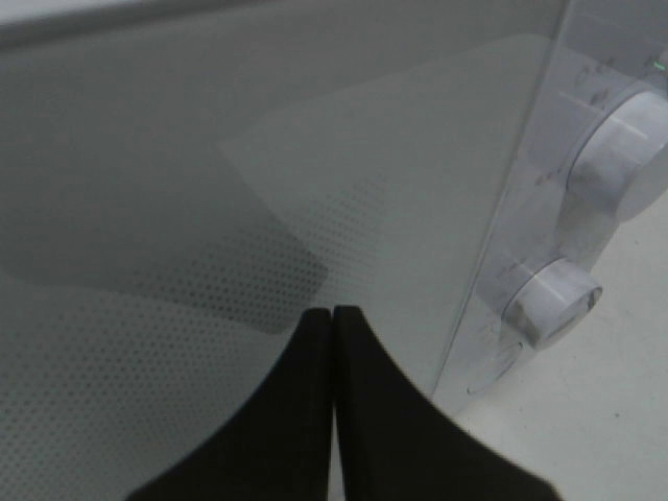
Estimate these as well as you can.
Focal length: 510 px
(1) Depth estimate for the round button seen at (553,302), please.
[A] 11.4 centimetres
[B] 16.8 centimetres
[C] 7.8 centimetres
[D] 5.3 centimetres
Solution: B
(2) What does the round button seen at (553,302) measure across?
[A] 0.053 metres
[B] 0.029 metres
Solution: B
